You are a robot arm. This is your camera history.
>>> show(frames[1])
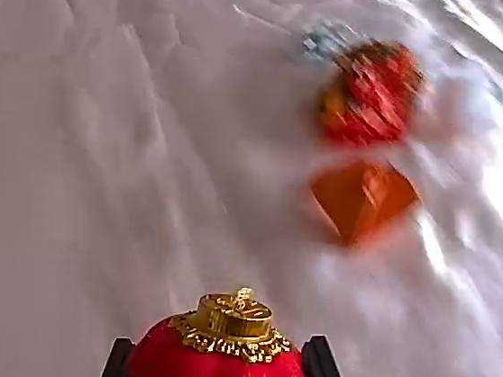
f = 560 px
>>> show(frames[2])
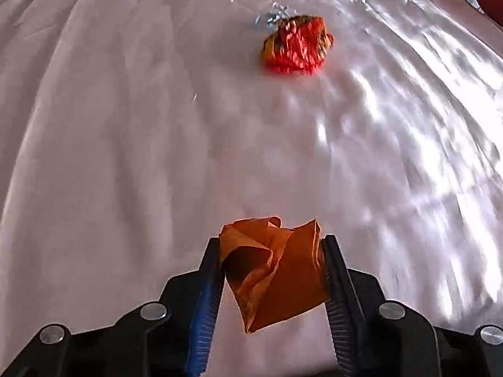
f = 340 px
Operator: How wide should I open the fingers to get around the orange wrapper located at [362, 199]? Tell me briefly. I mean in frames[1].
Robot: About 4.0 cm.
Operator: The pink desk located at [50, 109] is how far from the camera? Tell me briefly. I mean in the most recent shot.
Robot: 22.8 cm.
